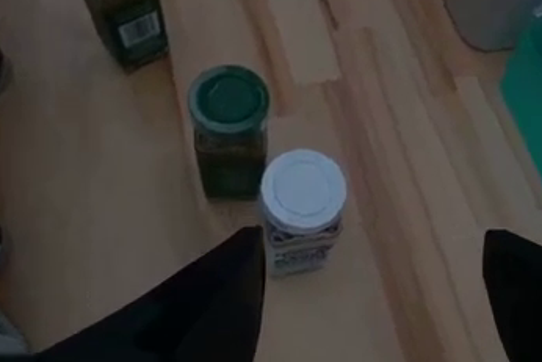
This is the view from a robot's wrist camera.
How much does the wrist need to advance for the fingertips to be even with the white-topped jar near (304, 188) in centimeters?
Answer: 14.8 centimetres
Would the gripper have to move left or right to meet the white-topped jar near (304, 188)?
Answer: left
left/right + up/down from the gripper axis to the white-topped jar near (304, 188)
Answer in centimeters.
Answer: left by 2.6 centimetres, then down by 5.1 centimetres
